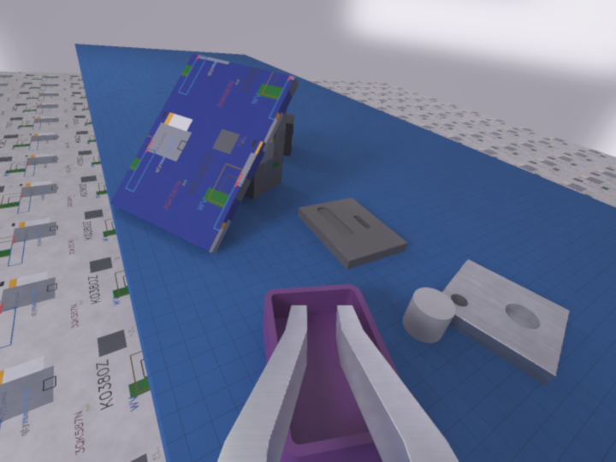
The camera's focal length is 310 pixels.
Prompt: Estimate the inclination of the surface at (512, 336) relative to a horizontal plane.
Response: 0°

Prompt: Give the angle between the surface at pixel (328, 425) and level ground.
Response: 0°

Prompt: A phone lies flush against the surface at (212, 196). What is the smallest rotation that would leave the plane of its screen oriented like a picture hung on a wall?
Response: 45°

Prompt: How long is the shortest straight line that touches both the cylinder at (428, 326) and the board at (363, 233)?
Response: 6.5 cm

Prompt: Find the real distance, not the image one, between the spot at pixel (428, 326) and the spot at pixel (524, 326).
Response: 10.0 cm

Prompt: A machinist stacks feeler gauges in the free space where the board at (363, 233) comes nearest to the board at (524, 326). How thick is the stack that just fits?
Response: 5.7 cm

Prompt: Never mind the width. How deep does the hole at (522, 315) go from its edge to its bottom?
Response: 1.0 cm

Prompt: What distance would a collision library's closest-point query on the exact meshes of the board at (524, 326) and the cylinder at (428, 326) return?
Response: 0.3 cm

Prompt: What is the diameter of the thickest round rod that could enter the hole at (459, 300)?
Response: 1.5 cm

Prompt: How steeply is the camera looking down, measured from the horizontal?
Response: 35°

